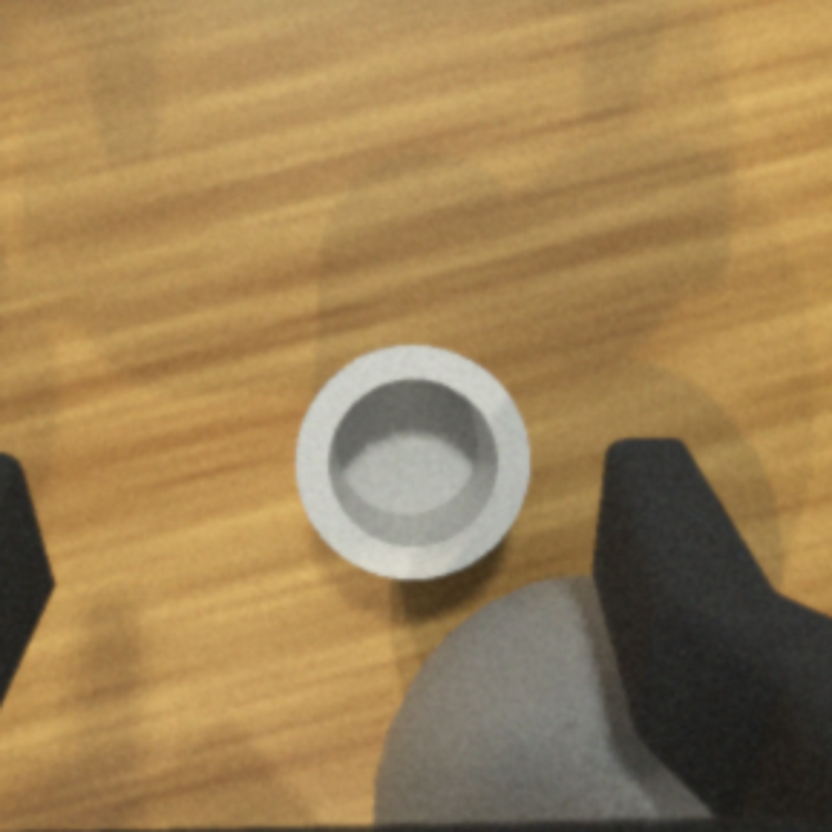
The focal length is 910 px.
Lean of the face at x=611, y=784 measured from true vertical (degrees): 53
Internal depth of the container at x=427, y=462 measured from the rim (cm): 1.9
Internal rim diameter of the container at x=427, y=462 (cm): 2.5
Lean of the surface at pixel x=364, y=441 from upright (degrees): 90
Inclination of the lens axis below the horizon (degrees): 82
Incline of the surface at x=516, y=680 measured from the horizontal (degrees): 64
